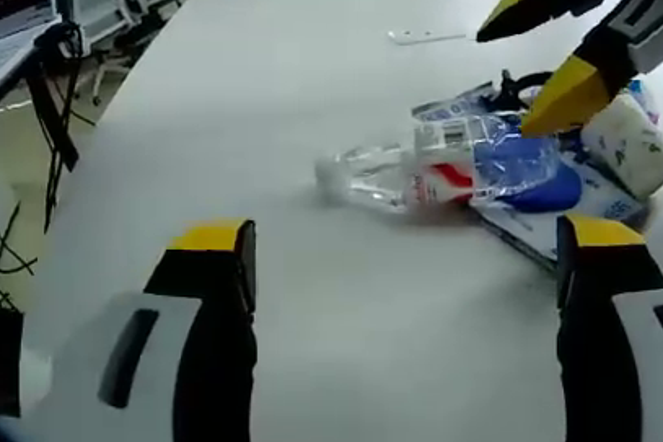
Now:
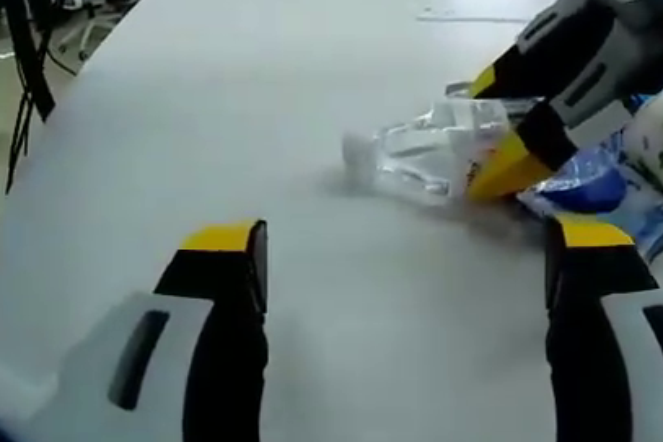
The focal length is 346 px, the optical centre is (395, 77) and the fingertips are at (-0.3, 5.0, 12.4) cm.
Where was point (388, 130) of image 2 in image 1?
[355, 153]
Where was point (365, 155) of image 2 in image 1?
[334, 178]
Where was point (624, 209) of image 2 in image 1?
[582, 207]
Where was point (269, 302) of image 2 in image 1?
[257, 302]
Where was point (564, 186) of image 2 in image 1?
[517, 191]
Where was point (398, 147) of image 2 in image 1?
[366, 167]
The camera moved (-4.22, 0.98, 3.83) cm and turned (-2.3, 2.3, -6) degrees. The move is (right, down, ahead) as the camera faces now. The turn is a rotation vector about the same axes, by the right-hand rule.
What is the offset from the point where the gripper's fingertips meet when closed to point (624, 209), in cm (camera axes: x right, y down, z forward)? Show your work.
In image 1: (582, 207)
Lens distortion: too large to triangulate
Depth ≈ 19.9 cm
Right of the camera ≈ 16.8 cm
Down from the camera ≈ 9.7 cm
From the fingertips = (right, down, depth) - fingertips = (16.8, 9.7, 19.9) - (-0.3, 5.0, 12.4) = (17.1, 4.7, 7.5) cm
Between the fingers? no
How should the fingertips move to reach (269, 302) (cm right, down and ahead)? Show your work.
In image 1: (257, 302)
Lens distortion: too large to triangulate
Depth ≈ 13.4 cm
Right of the camera ≈ -6.1 cm
Down from the camera ≈ 10.9 cm
From the fingertips = (right, down, depth) - fingertips = (-6.1, 10.9, 13.4) - (-0.3, 5.0, 12.4) = (-5.8, 5.9, 1.0) cm
Between the fingers? no
